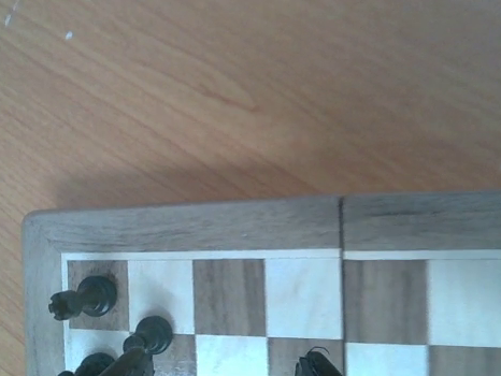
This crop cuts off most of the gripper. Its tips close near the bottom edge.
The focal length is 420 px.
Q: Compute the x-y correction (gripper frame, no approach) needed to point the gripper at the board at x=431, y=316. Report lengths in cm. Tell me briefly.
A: It's 7.2 centimeters right and 2.2 centimeters down.
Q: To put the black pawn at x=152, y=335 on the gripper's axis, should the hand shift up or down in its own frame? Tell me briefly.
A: Shift down.
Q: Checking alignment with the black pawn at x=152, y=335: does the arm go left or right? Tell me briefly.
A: Left, no doubt.
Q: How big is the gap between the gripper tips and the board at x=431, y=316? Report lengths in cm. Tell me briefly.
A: I'd put it at 9.1 centimeters.
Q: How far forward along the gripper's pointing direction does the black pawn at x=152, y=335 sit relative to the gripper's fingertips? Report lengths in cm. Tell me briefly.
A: 5.9 centimeters.
